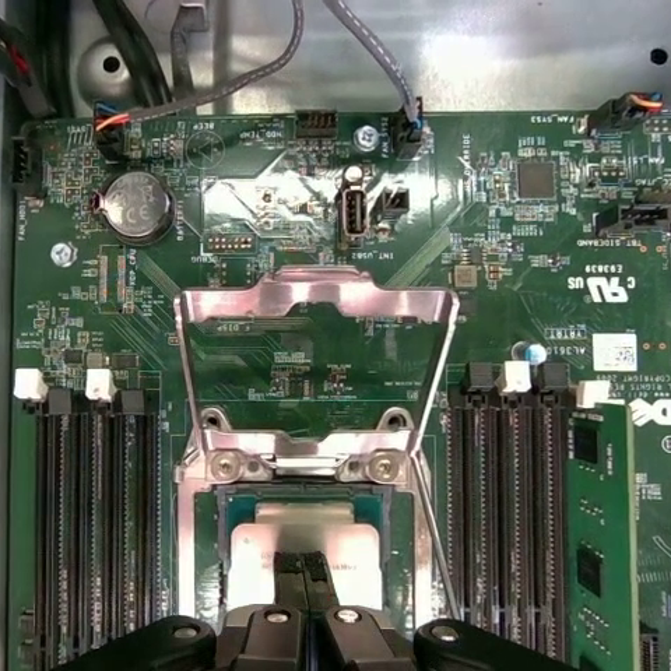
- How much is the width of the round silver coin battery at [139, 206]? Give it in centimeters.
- 2.1 cm
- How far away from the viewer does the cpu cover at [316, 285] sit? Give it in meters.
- 0.115 m
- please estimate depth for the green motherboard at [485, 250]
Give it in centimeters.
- 16.9 cm
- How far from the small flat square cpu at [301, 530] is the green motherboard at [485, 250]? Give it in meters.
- 0.101 m
